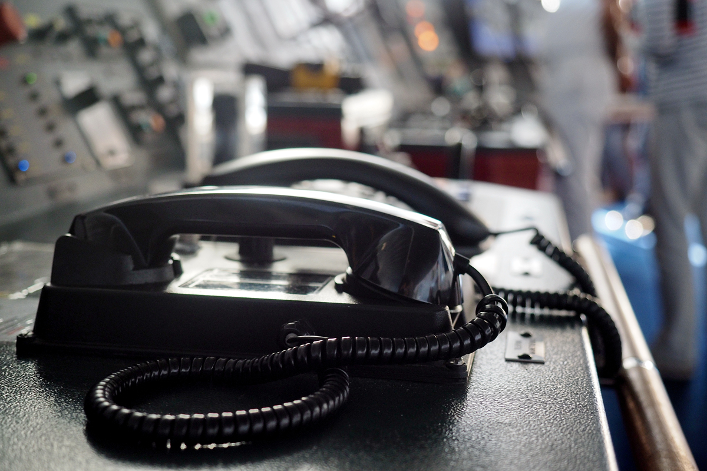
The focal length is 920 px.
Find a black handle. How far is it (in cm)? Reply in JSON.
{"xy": [258, 212], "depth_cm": 49.3}
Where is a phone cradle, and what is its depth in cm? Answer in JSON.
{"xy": [247, 297], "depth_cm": 47.2}
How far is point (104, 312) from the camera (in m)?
0.479
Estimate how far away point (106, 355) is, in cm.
47.8
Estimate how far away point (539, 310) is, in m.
0.590
